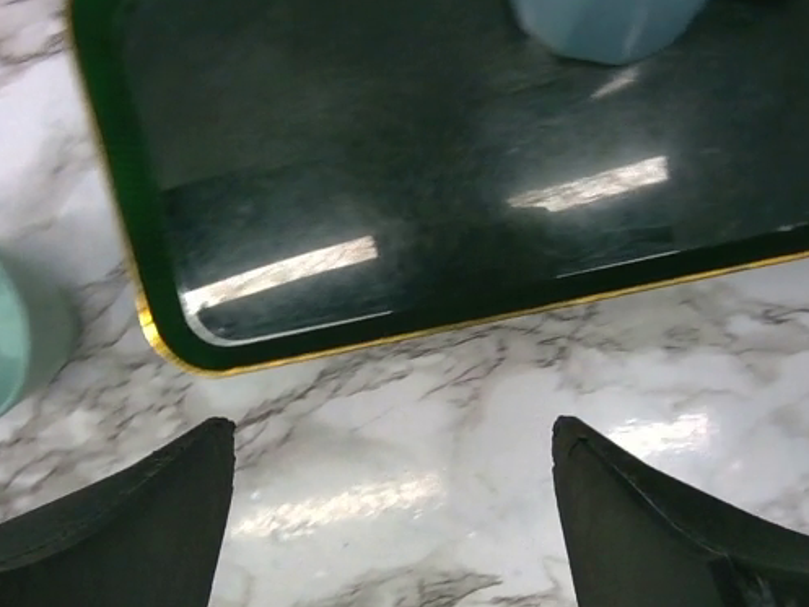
Range to the tray located at [430, 135]? Roughly is fine.

27 centimetres.

Side offset from my fingertips to the pale blue cup located at [609, 5]? Roughly is fine.

Right by 7 centimetres.

What is the remaining forward travel for the fingers to reach the pale blue cup located at [609, 5]? Roughly is fine.

12 centimetres.

Would you say the tray located at [430, 135] is left or right of the gripper?

Right.

